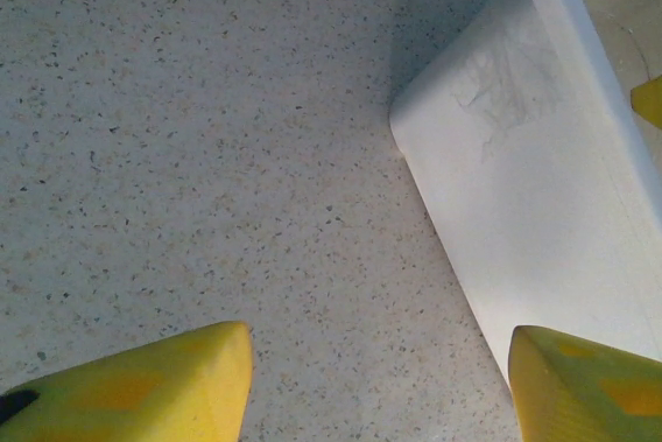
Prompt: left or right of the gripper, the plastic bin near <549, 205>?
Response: From what I can see, right.

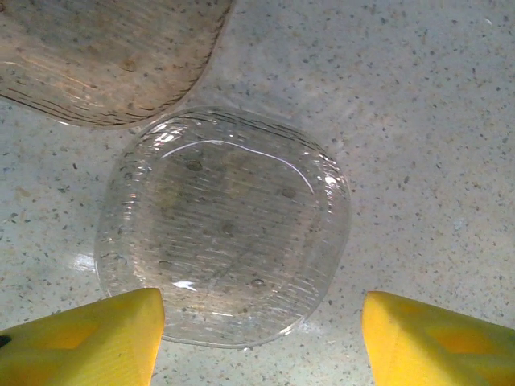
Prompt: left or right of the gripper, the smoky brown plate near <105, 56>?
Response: From what I can see, left.

